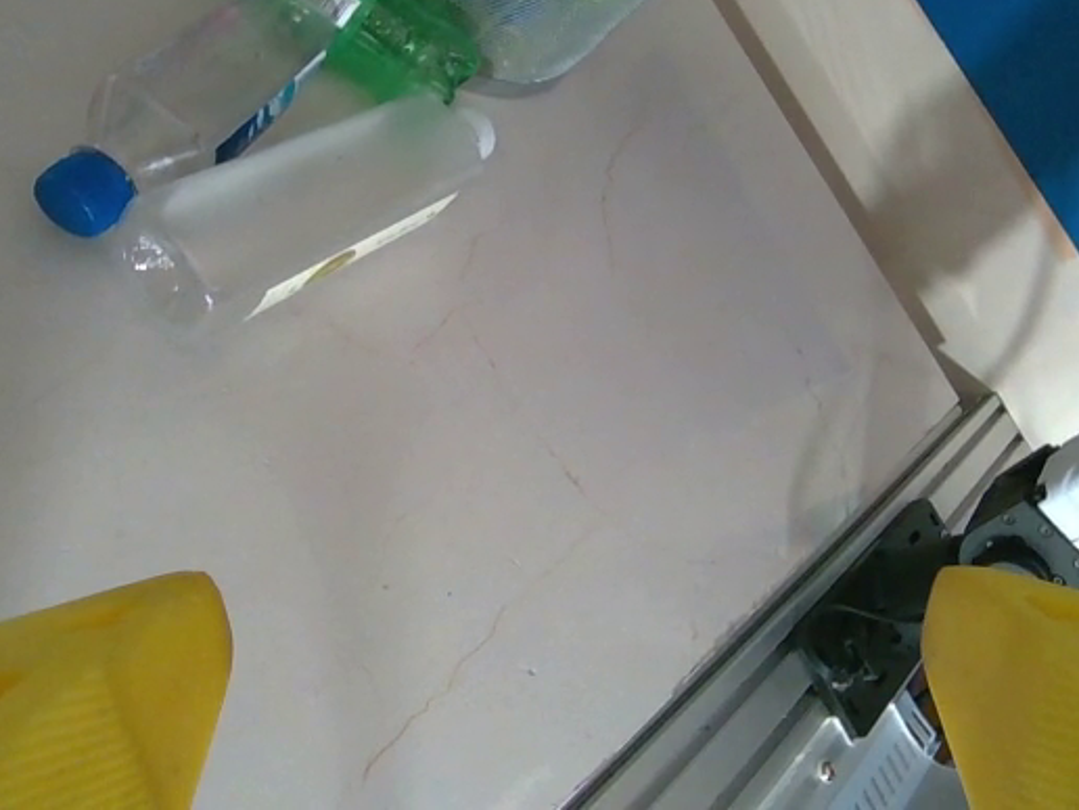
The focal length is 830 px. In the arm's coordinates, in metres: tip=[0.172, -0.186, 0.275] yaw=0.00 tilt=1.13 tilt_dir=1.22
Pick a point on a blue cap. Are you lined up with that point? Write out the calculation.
Blue cap: at (84, 191)
Where the gripper would land if lowered straight down: (127, 756)
Offset right in the image ≈ -0.071 m
Offset up in the image ≈ 0.187 m
Image right, in the arm's axes = (cos(yaw), sin(yaw)) = (cos(0.00), sin(0.00)) = (1.000, 0.000)
Image up, in the arm's axes = (-sin(yaw), cos(yaw)) = (0.000, 1.000)
Move = offset right * image right + offset up * image up = -0.071 * (1.000, 0.000) + 0.187 * (0.000, 1.000) = (-0.071, 0.187) m
New position = tip + move = (0.172, -0.186) + (-0.071, 0.187) = (0.101, 0.001) m
Distance to move = sqrt((-0.071)^2 + 0.187^2) = 0.200 m
Lined up (within 0.02 m)? 0.200 >= 0.02, so no
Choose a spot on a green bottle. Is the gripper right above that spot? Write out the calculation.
Green bottle: at (400, 40)
Where the gripper would land if lowered straight down: (127, 756)
Offset right in the image ≈ 0.041 m
Offset up in the image ≈ 0.338 m
Image right, in the arm's axes = (cos(yaw), sin(yaw)) = (cos(0.00), sin(0.00)) = (1.000, 0.000)
Image up, in the arm's axes = (-sin(yaw), cos(yaw)) = (0.000, 1.000)
Move = offset right * image right + offset up * image up = 0.041 * (1.000, 0.000) + 0.338 * (0.000, 1.000) = (0.041, 0.338) m
New position = tip + move = (0.172, -0.186) + (0.041, 0.338) = (0.213, 0.152) m
Distance to move = sqrt(0.041^2 + 0.338^2) = 0.340 m
Lined up (within 0.02 m)? 0.340 >= 0.02, so no
